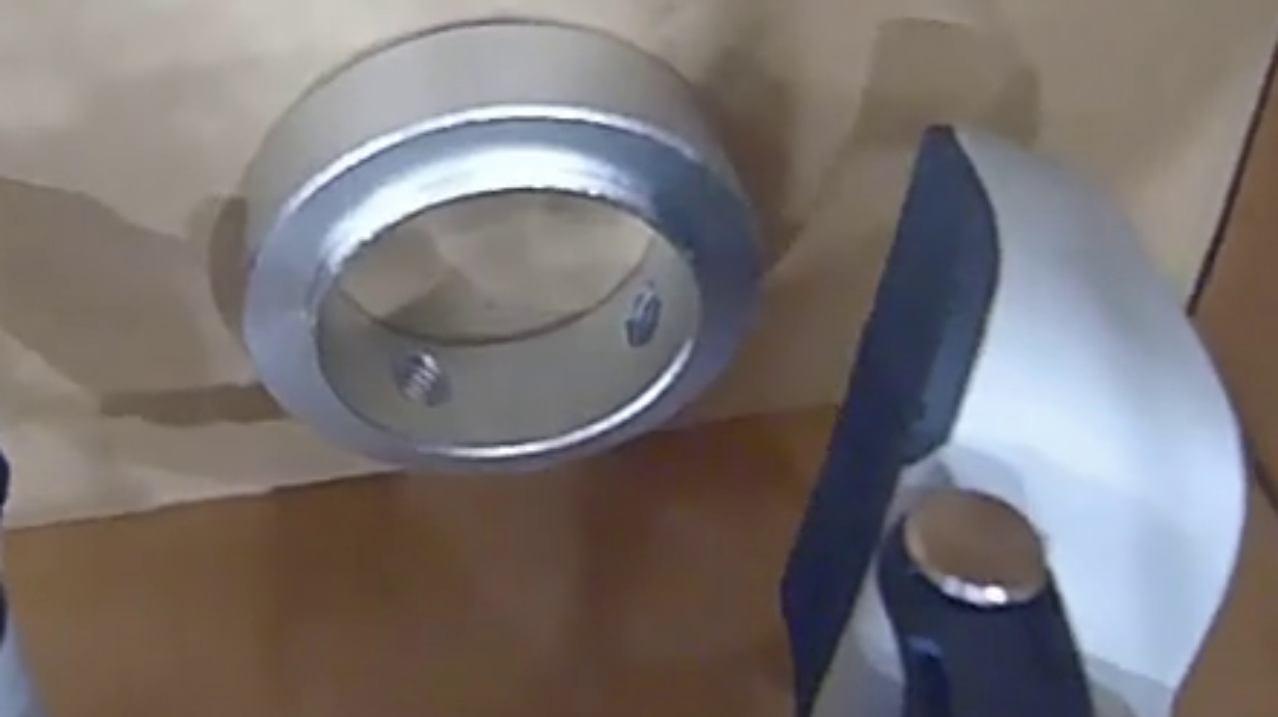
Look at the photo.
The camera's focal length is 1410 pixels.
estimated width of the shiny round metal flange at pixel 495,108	4.8 cm
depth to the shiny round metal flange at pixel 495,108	12.4 cm
